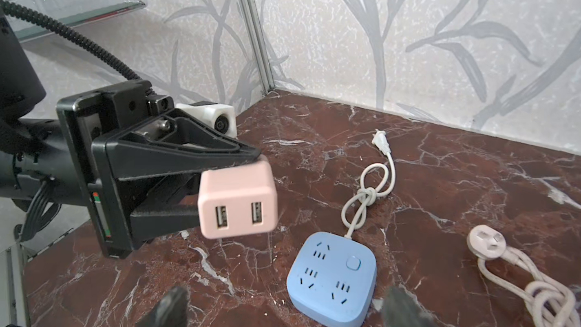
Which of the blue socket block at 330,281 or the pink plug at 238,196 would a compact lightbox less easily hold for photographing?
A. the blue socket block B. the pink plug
A
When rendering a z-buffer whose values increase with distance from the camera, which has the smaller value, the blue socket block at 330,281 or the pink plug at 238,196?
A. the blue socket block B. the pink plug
B
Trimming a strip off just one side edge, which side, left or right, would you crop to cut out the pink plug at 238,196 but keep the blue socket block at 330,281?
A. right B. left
B
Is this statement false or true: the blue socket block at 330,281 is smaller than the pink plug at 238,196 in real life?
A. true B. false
B
